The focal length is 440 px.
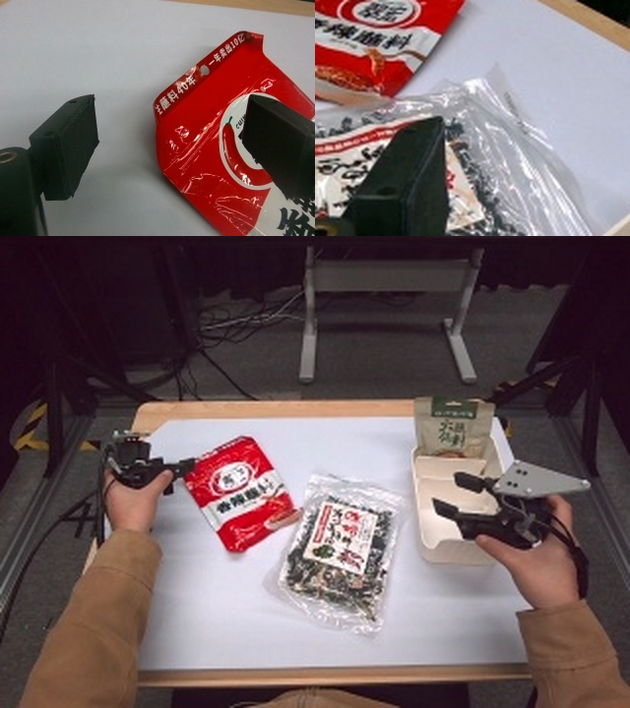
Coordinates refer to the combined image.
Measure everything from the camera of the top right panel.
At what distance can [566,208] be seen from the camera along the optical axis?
28.5cm

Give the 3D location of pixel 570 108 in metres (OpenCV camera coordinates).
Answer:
(0.084, -0.008, 0.373)

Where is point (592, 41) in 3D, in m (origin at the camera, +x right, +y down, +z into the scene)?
(0.127, -0.081, 0.457)

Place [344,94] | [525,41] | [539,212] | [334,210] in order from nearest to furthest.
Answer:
[334,210] < [539,212] < [344,94] < [525,41]

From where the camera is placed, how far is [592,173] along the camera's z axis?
31.8 cm

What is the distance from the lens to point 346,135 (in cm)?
30.8

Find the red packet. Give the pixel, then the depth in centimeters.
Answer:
(350,27), 43.5 centimeters

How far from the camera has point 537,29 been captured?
18.48 inches

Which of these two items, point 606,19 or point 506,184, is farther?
point 606,19

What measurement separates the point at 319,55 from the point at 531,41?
7.90 inches

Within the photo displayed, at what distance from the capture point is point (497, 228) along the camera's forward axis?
0.867ft

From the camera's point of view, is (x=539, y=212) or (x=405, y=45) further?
(x=405, y=45)

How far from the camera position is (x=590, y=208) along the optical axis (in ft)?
0.97

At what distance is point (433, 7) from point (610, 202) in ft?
0.89

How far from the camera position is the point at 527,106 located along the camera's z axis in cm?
37.1

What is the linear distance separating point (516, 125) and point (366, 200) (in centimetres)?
28.2

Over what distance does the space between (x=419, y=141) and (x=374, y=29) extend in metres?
0.37

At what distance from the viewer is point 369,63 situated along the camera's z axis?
0.38m
